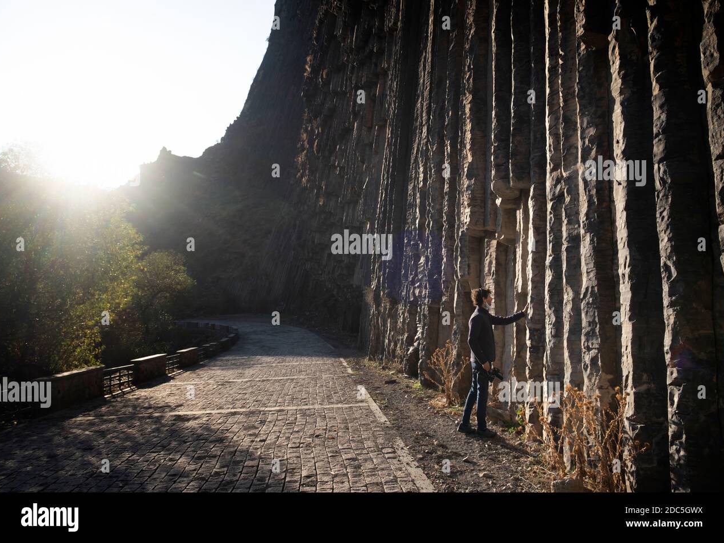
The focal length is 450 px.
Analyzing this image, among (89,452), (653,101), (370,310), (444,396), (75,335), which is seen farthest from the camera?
(370,310)

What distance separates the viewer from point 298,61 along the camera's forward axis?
64.3 metres

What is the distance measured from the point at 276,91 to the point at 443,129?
220 feet

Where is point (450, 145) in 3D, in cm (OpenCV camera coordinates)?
(224, -320, 1126)

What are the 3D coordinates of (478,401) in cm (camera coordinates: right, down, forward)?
(178, 198, 679)

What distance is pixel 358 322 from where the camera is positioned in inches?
1251

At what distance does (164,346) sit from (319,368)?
51.3 feet

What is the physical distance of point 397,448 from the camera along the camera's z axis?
6.18 meters

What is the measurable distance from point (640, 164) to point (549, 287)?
1921 millimetres

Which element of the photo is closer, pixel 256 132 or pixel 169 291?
pixel 169 291

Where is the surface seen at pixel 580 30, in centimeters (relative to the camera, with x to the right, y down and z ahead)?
(252, -278, 515)

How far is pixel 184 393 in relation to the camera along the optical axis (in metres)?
11.3

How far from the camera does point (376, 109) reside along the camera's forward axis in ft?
72.3

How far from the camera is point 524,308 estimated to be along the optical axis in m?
6.90

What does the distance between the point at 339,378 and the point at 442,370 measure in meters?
4.41

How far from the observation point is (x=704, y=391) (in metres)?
3.64

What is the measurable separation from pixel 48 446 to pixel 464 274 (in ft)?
25.8

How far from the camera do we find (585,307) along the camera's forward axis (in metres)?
4.94

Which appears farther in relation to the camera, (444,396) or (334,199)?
(334,199)

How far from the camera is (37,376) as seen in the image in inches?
449

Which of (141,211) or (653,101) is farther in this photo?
(141,211)

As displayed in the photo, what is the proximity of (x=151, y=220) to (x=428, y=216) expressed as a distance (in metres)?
76.4

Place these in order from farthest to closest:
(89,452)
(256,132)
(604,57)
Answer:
(256,132) > (89,452) > (604,57)
